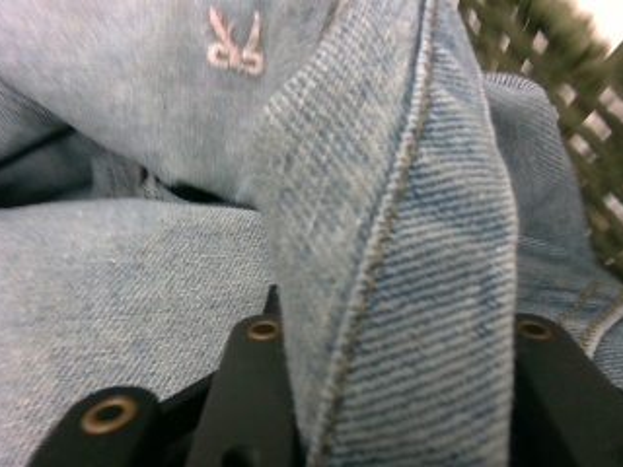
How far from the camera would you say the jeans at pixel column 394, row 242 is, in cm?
~5.0 cm
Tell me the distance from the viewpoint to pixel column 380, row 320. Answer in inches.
~1.9 in
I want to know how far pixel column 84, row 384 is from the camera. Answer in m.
~0.098 m
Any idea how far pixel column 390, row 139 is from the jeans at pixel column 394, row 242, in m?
~0.013 m
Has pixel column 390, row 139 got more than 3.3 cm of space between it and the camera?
yep
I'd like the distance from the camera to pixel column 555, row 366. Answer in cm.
~6.0 cm
